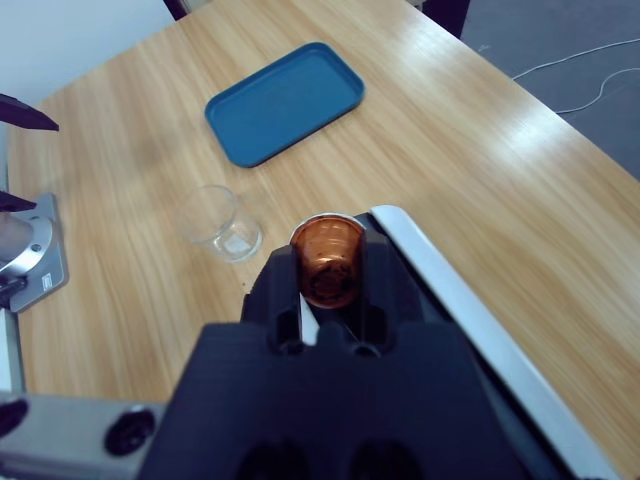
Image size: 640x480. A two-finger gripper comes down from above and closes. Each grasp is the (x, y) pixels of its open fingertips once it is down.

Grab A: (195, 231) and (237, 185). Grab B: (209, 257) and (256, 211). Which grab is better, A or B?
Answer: B

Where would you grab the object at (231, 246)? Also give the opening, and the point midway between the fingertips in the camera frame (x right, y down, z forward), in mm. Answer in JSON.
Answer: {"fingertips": [[210, 257], [253, 208]], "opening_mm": 87, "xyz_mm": [-129, -29, 399]}

